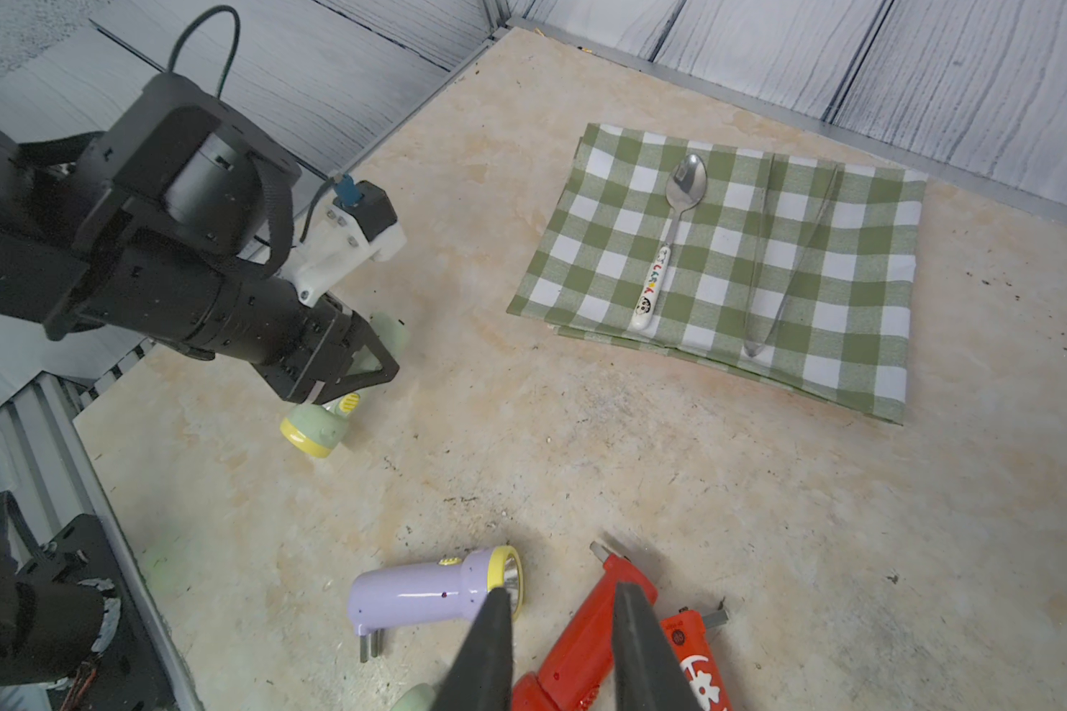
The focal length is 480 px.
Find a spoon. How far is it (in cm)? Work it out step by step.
Pixel: (687, 181)
Opposite edges: (634, 309), (699, 156)
Span in pixels = √((699 − 634)² + (309 − 156)²) = 166 px
True span ≈ 15.3 cm
Depth = focal length × true span / span in pixels = 480 × 15.3 / 166 = 44.2 cm
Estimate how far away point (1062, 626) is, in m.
0.281
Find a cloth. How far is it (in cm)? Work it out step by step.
Pixel: (831, 271)
Opposite edges: (557, 206), (910, 298)
Span in pixels = √((910 − 557)² + (298 − 206)²) = 365 px
True span ≈ 30.7 cm
Depth = focal length × true span / span in pixels = 480 × 30.7 / 365 = 40.4 cm
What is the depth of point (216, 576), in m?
0.401
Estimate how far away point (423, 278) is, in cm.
50.0
